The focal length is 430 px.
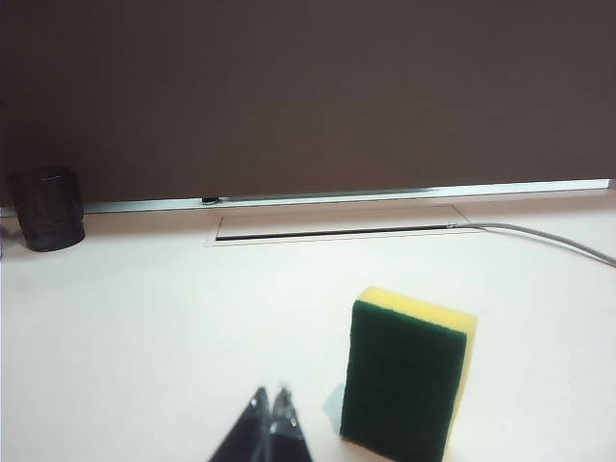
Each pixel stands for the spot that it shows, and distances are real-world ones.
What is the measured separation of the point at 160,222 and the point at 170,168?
0.089 m

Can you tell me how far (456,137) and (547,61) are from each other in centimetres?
16.8

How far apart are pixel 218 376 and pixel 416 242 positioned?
33.8 cm

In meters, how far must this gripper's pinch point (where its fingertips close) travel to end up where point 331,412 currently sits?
0.123

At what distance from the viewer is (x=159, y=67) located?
62.5cm

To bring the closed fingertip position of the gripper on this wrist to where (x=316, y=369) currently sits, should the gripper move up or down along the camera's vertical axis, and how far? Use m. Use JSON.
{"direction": "down", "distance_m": 0.031}

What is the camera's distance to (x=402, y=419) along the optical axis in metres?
0.278

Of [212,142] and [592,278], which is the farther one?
[212,142]

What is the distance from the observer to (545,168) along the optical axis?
29.70 inches

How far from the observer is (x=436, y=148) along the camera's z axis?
2.358 ft

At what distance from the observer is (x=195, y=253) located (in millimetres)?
578

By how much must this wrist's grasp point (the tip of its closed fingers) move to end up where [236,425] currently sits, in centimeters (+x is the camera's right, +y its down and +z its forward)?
(-3.8, 5.5, 9.7)

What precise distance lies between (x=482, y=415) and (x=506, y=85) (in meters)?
0.537

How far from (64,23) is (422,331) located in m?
0.621

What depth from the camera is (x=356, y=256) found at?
560 mm

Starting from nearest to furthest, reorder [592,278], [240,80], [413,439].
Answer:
[413,439]
[592,278]
[240,80]

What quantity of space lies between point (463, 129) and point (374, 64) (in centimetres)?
18.3

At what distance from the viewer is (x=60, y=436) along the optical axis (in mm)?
309

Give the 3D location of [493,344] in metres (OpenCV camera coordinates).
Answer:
(0.162, 0.101, 0.396)

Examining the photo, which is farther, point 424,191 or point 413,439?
point 424,191

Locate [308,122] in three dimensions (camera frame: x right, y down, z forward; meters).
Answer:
(-0.010, -0.172, 0.681)

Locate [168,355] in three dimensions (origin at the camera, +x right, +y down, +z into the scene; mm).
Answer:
(-130, 109, 389)

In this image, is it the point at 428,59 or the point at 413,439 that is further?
the point at 428,59

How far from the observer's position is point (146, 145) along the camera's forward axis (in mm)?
678

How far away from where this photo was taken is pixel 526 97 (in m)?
0.690

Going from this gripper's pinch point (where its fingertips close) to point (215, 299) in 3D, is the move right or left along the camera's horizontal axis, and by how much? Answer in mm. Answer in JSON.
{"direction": "left", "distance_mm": 89}

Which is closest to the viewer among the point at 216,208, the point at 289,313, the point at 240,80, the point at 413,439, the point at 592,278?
the point at 413,439
